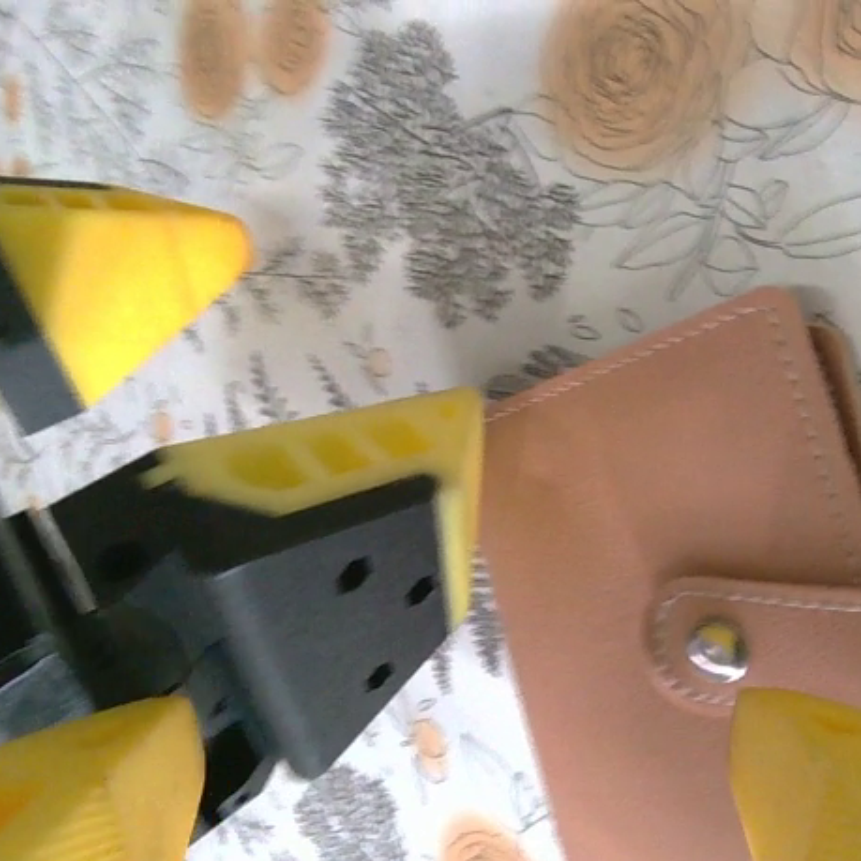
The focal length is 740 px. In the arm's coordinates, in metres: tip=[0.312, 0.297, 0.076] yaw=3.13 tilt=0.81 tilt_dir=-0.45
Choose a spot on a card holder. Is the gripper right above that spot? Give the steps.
Card holder: at (691, 548)
Spot straight below the gripper: (650, 627)
Error right in the image ≈ 0.006 m
Error up in the image ≈ 0.014 m
Image right, in the arm's axes = (cos(yaw), sin(yaw)) = (cos(3.13), sin(3.13)) = (-1.000, 0.012)
Image up, in the arm's axes = (-sin(yaw), cos(yaw)) = (-0.012, -1.000)
Move = error right * image right + error up * image up = 0.006 * (-1.000, 0.012) + 0.014 * (-0.012, -1.000) = (-0.006, -0.014) m
New position = tip + move = (0.312, 0.297) + (-0.006, -0.014) = (0.306, 0.283) m
Distance to move = sqrt((-0.006)^2 + (-0.014)^2) = 0.015 m
Lined up (within 0.02 m)? 0.015 < 0.02, so yes
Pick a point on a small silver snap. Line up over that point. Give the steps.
Small silver snap: at (717, 648)
Spot straight below the gripper: (650, 627)
Error right in the image ≈ 0.013 m
Error up in the image ≈ -0.001 m
Image right, in the arm's axes = (cos(yaw), sin(yaw)) = (cos(3.13), sin(3.13)) = (-1.000, 0.012)
Image up, in the arm's axes = (-sin(yaw), cos(yaw)) = (-0.012, -1.000)
Move = error right * image right + error up * image up = 0.013 * (-1.000, 0.012) + (-0.001) * (-0.012, -1.000) = (-0.013, 0.001) m
New position = tip + move = (0.312, 0.297) + (-0.013, 0.001) = (0.299, 0.298) m
Distance to move = sqrt((-0.013)^2 + 0.001^2) = 0.013 m
Lined up already (within 0.02 m)? 0.013 < 0.02, so yes
